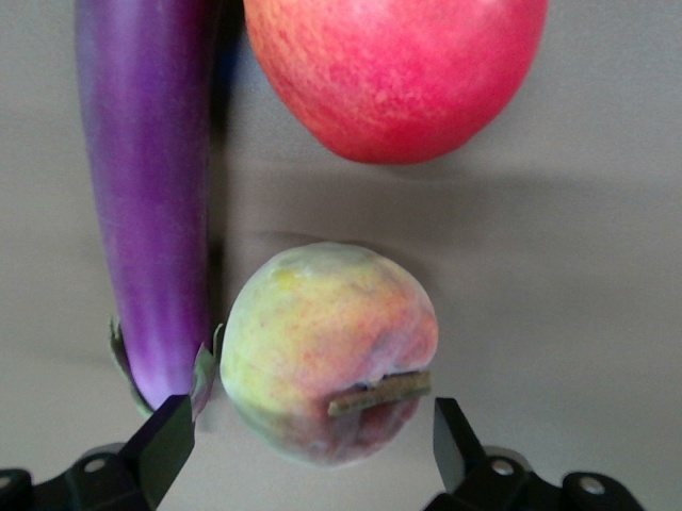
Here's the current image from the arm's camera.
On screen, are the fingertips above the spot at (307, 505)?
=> yes
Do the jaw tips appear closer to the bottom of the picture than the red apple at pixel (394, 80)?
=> yes
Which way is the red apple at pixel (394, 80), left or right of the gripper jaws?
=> right
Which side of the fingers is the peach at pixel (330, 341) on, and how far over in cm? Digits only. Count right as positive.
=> 0.7
